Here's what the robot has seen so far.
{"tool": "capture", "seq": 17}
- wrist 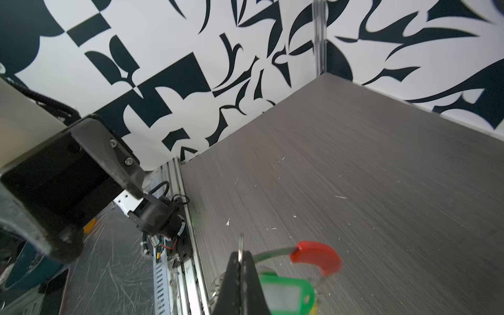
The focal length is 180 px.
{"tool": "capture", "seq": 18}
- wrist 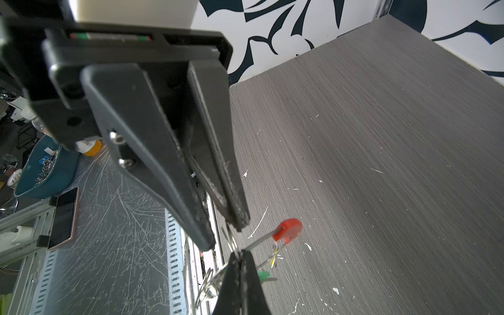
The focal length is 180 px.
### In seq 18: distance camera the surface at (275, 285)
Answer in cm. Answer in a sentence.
It's 33.6 cm away.

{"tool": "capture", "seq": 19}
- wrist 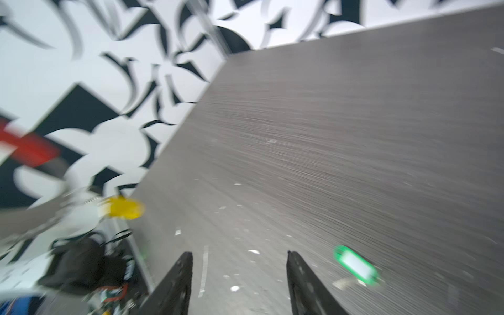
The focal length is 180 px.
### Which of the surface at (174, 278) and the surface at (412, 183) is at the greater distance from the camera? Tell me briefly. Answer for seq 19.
The surface at (412, 183), I'd say.

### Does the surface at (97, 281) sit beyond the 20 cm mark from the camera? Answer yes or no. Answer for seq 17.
yes

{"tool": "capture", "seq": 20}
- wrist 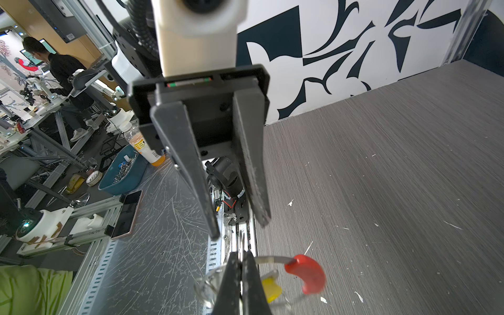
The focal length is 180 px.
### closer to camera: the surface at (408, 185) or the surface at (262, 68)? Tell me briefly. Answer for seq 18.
Should be the surface at (408, 185).

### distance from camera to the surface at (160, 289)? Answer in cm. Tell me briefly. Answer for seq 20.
Roughly 43.2 cm.

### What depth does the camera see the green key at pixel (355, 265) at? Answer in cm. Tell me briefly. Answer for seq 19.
Close to 22.1 cm.

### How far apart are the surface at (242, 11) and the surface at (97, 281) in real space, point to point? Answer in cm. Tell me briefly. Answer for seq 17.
About 88.6 cm apart.

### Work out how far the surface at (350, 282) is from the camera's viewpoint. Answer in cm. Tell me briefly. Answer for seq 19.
Around 21.9 cm.

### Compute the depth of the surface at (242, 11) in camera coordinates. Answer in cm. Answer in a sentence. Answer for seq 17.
It's about 56.5 cm away.

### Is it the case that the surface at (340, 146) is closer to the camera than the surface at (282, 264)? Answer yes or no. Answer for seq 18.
no

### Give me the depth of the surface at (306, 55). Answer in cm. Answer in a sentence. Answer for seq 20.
I'd estimate 58.3 cm.

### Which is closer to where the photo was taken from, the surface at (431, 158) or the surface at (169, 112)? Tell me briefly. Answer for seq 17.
Going with the surface at (431, 158).

